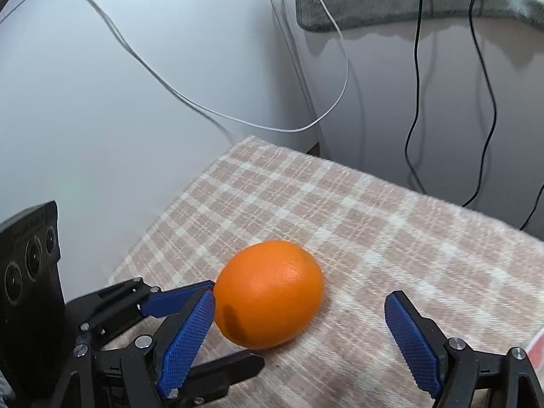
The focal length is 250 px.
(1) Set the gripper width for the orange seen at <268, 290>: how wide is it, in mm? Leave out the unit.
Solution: 63
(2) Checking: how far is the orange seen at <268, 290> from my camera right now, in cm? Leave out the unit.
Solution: 13.2
